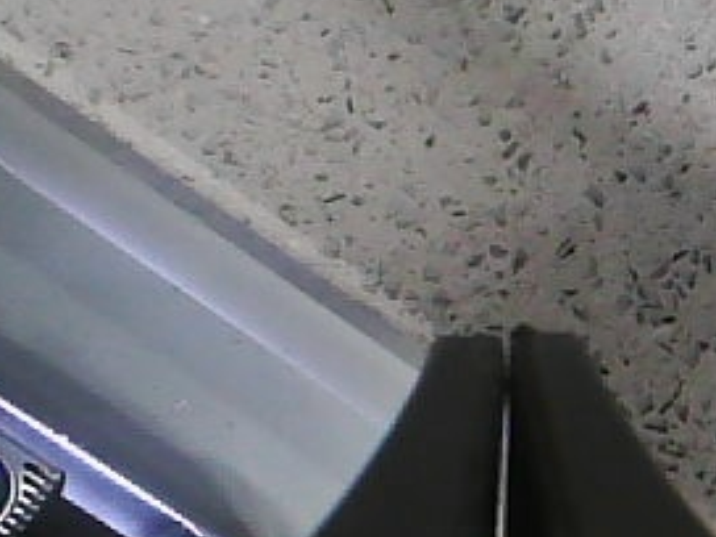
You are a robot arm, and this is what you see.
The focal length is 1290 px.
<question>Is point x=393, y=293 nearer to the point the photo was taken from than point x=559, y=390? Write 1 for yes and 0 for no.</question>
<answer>0</answer>
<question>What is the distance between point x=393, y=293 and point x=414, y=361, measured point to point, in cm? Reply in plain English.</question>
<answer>~1.4 cm</answer>
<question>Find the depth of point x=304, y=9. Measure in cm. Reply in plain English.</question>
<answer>The camera is 19.3 cm from point x=304, y=9.</answer>
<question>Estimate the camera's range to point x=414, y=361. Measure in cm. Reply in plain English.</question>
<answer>It's roughly 19.3 cm from the lens.</answer>
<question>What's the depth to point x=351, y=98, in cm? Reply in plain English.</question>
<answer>I'd estimate 19.0 cm.</answer>
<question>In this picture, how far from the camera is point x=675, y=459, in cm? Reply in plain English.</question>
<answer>Its depth is about 18.1 cm.</answer>
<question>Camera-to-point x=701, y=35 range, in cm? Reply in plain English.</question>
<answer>19.2 cm.</answer>
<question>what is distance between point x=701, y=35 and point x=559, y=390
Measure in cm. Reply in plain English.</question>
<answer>Somewhere around 10.9 cm.</answer>
